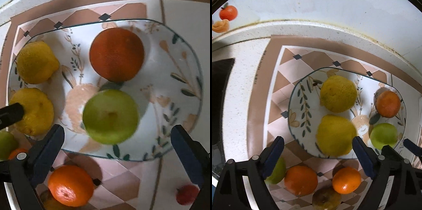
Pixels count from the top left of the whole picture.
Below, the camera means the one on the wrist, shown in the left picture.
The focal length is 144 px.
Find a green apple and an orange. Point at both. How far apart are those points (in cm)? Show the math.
Green apple: pixel (110, 115), depth ≈ 11.2 cm
Orange: pixel (116, 53), depth ≈ 12.1 cm
Difference in the image plane ≈ 5.1 cm
Depth difference = 12.1 - 11.2 = 0.9 cm
Distance = √(difference in the image plane² + depth difference²) = √(5.1² + 0.9²) = 5.2 cm
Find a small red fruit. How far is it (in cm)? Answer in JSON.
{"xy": [187, 193], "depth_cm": 12.4}
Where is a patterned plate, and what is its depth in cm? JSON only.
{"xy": [188, 77], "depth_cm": 13.9}
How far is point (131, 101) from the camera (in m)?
0.125
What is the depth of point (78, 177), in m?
0.145
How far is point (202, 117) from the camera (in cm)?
14.9
